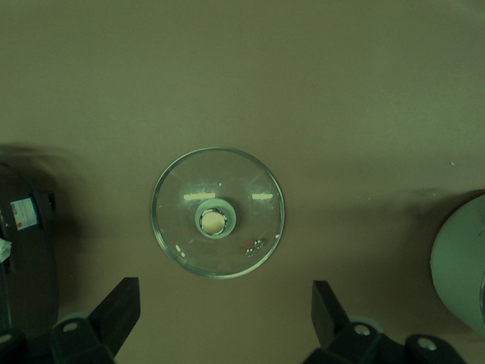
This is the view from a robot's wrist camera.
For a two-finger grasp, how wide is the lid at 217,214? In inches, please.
9.4 inches
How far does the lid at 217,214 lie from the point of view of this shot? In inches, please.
18.6 inches
